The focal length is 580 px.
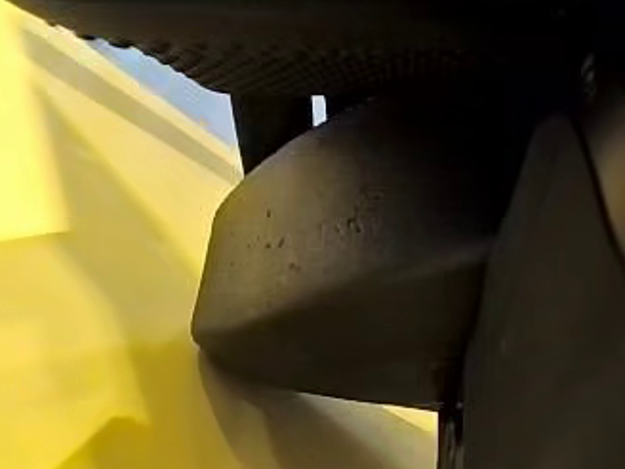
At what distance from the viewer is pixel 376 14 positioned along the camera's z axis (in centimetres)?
5.2

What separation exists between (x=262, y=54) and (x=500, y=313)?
1.59 inches

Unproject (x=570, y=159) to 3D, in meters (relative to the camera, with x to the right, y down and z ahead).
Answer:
(0.026, -0.007, 0.055)

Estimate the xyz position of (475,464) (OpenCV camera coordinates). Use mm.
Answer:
(22, 31, 78)

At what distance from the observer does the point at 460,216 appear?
7.5cm

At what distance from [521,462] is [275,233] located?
0.054m

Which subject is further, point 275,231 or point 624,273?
point 275,231

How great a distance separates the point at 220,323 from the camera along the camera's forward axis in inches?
4.25

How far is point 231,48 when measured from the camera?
6.3 centimetres

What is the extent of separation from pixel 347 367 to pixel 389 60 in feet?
0.184

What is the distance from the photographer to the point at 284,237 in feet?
0.330

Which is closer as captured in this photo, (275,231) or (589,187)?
(589,187)

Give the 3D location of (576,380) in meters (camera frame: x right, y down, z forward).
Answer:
(0.028, 0.015, 0.058)

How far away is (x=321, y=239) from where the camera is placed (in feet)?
0.309

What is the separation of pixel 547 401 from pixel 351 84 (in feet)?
0.155

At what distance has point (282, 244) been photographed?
0.100 m

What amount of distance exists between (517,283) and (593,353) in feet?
0.038

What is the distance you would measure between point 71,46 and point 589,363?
8.98 inches

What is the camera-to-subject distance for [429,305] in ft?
0.264

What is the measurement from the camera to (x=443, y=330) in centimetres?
8.3
